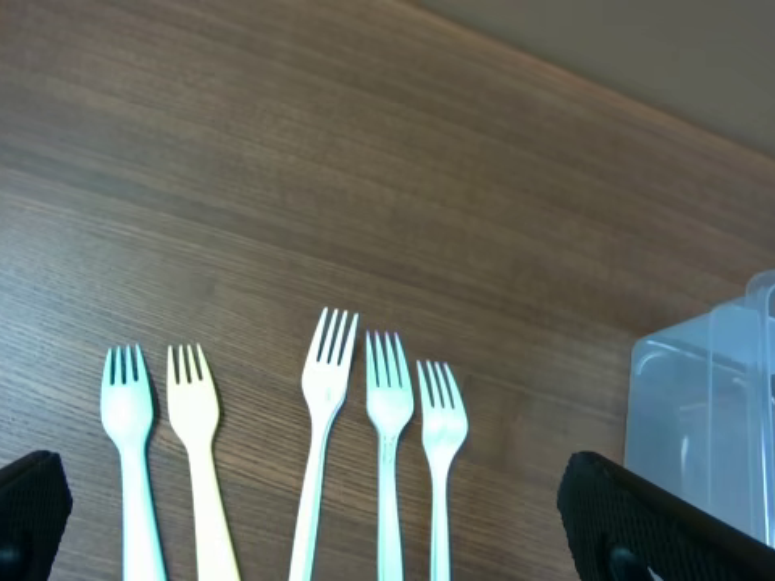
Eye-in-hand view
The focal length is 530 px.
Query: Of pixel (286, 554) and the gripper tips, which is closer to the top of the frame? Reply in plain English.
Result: The gripper tips are nearer the top of the frame than pixel (286, 554).
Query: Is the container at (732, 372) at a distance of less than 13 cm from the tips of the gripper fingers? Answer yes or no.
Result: no
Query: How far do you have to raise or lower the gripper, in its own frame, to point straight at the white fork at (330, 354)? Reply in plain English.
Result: The TCP, moving up or down in the gripper's frame to center on the white fork at (330, 354), needs to go 9.9 cm down.
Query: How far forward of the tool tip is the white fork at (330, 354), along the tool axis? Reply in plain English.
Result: In the pointing direction, the distance still to close between the jaws and the white fork at (330, 354) is 19.4 cm.
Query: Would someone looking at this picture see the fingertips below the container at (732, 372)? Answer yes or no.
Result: Yes.
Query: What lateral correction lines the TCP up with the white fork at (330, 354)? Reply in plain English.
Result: Measured left/right from the fingertips, the white fork at (330, 354) sits 0.7 cm to the right.
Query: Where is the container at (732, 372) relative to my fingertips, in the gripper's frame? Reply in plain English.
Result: In the end effector's own frame, reaching the container at (732, 372) takes a move of 21.7 cm to the right, 8.5 cm down and 15.5 cm forward.
